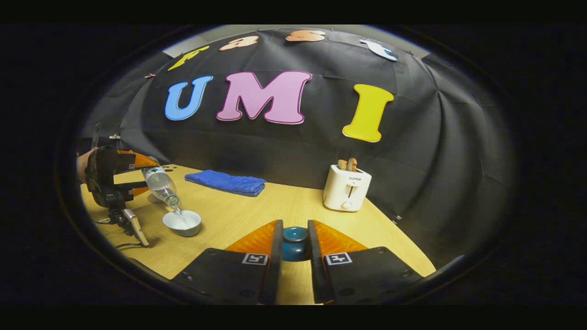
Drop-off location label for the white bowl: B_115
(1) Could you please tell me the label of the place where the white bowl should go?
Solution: The white bowl should go to B_115.
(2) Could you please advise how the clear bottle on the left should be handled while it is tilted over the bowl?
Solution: Grip it gently and tilt slowly.
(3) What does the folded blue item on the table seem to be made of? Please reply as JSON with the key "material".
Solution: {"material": "fabric"}
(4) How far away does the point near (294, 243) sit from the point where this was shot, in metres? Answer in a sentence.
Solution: The point near (294, 243) sits about 0.113 meters away.
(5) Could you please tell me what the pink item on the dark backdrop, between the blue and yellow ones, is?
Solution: A letter M
